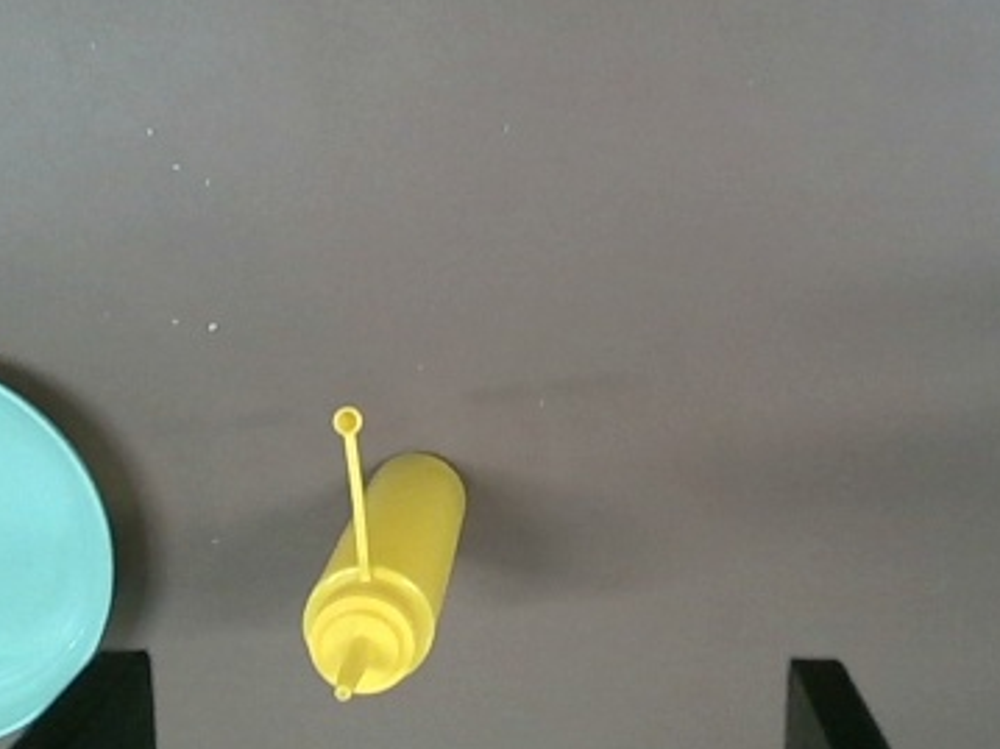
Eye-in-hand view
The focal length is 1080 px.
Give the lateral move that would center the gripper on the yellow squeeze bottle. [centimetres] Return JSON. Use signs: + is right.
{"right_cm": -4.7}
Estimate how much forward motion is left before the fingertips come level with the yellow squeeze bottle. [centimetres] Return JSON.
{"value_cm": 21.1}
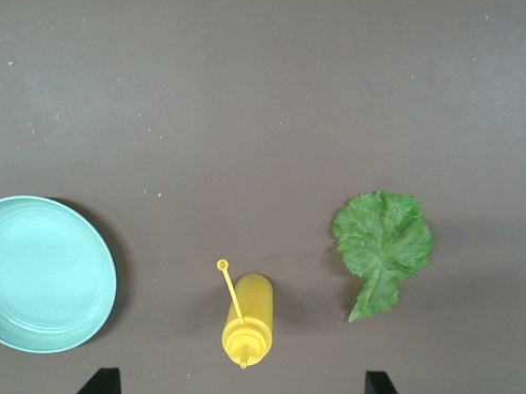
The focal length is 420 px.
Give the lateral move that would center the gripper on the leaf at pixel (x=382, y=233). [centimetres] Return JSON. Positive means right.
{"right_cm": 14.5}
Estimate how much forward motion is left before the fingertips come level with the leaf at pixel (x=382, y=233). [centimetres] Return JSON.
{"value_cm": 34.0}
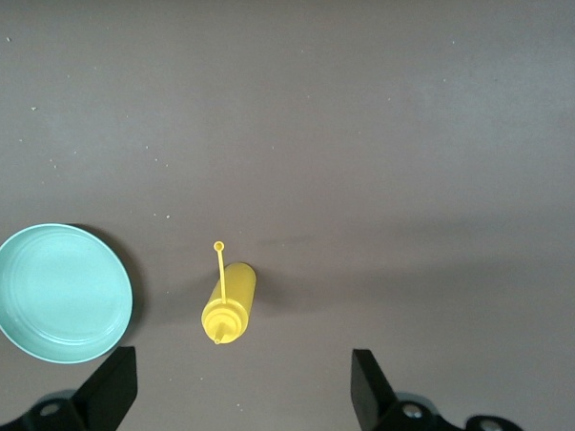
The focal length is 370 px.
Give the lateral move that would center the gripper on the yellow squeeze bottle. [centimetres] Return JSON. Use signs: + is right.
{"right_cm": -3.2}
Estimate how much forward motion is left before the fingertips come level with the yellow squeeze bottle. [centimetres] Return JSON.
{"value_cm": 19.4}
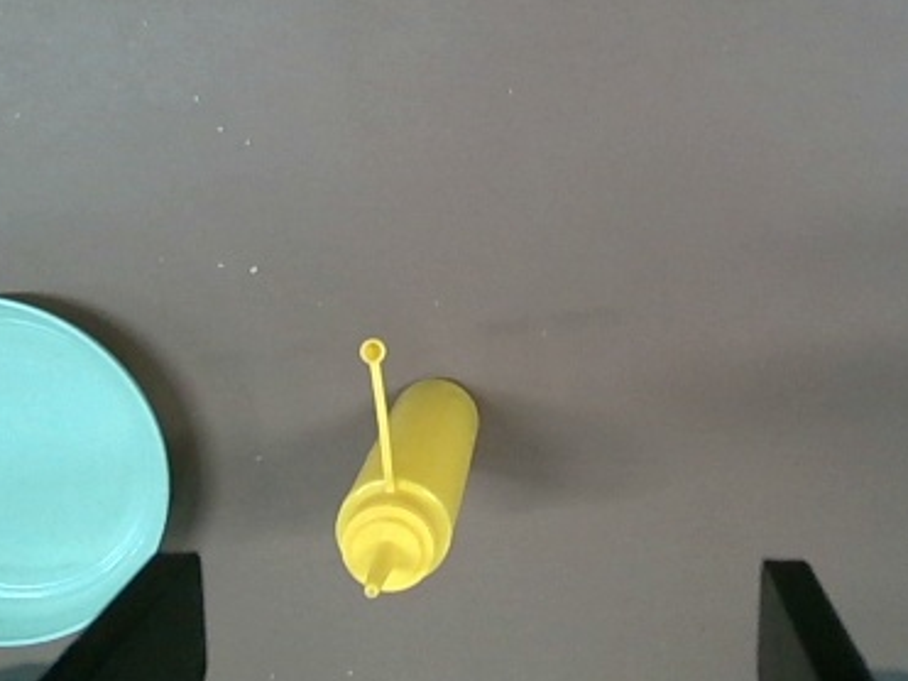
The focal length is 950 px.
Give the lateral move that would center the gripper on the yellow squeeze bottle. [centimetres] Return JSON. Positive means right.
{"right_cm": -4.9}
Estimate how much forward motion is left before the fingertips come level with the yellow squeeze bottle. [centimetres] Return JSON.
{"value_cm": 20.4}
